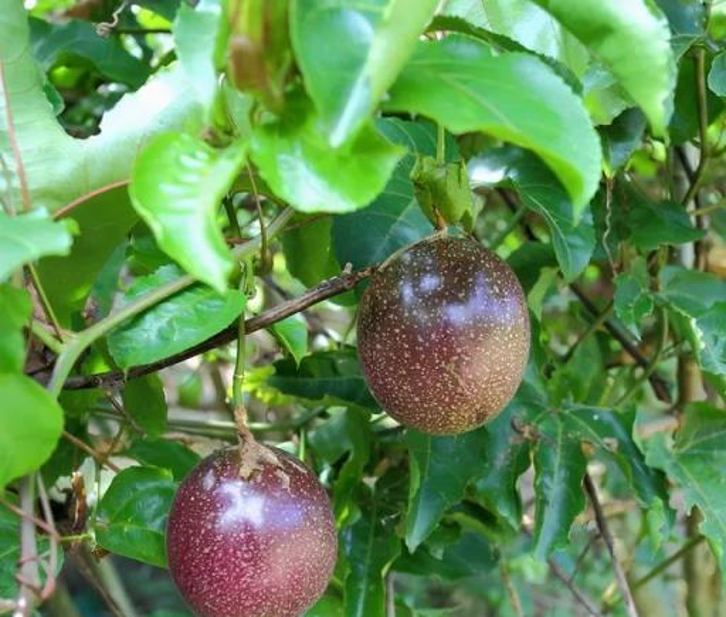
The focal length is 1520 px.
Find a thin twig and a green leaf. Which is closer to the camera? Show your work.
Thin twig: at (229, 334), depth ~ 50.3 cm
Green leaf: at (504, 107), depth ~ 39.2 cm
Comparison: 39.2 < 50.3
Closer to the camera: green leaf
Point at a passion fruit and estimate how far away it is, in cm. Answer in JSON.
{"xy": [443, 335], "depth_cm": 48.5}
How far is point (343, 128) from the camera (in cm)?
37.0
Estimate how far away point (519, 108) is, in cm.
39.2
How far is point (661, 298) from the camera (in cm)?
63.6
